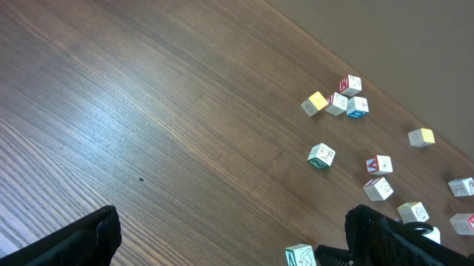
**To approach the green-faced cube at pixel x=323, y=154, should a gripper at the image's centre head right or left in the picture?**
right

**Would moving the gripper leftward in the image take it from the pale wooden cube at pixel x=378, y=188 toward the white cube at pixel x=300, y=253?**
yes

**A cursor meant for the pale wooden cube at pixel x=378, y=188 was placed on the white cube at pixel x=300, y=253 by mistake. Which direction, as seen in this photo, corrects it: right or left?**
right

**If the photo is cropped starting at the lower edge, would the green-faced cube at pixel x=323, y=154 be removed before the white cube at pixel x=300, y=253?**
no

